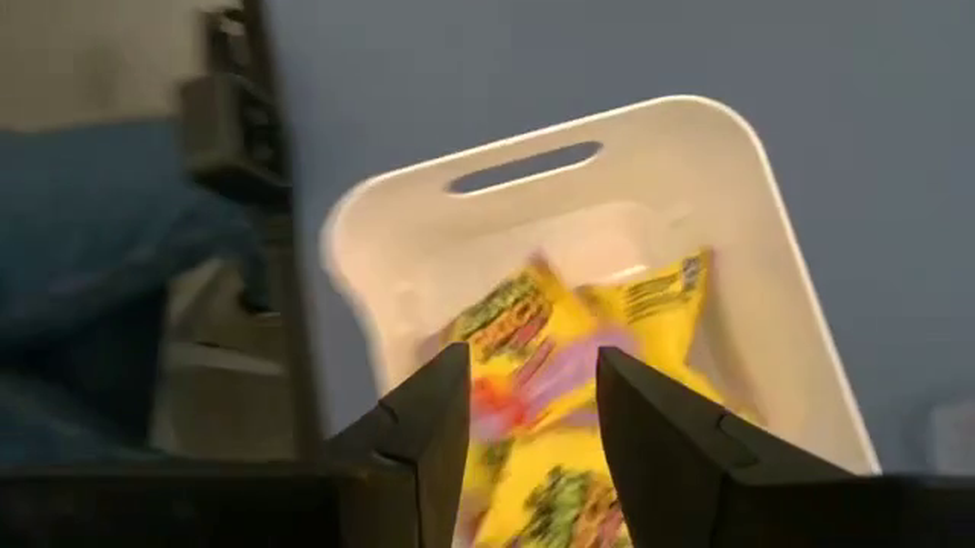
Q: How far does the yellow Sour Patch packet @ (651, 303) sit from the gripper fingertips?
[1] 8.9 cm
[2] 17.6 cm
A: 1
